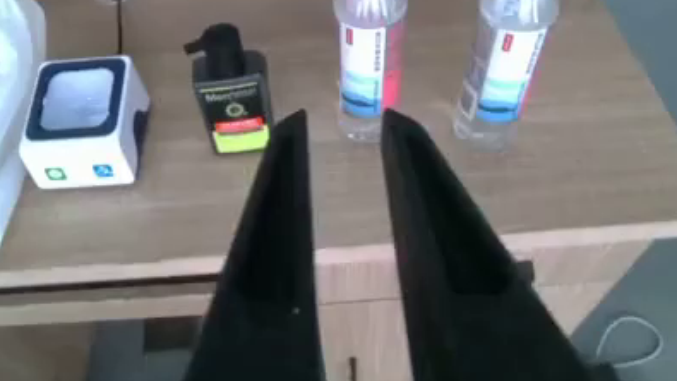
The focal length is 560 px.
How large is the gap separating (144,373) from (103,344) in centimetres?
11.5

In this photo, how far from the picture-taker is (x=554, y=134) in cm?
57.4

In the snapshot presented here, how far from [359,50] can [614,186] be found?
0.901 feet

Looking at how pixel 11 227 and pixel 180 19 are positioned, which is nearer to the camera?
pixel 11 227

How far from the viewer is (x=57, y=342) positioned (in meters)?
1.065

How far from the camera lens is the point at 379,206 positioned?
1.725ft

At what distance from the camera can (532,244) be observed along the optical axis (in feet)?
1.691

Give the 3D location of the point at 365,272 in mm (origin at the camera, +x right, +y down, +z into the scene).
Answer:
(26, 81, 575)

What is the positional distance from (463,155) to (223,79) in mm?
247

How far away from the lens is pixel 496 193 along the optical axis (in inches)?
21.11

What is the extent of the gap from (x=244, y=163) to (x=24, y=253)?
21.8 cm

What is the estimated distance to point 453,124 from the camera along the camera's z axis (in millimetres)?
580

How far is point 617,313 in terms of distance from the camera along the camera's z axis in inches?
62.36

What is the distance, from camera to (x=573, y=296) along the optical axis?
2.261 feet

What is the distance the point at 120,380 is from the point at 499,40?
3.381ft

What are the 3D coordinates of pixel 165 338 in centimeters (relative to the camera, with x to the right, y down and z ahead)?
(-36.7, 31.2, 117.4)

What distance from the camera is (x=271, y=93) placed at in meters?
0.607

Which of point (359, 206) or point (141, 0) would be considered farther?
point (141, 0)

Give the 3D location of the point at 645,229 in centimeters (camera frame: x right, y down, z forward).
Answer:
(26.7, 3.3, 51.2)

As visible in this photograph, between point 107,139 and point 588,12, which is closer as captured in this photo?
point 107,139

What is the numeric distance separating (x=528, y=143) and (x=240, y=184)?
0.287 meters
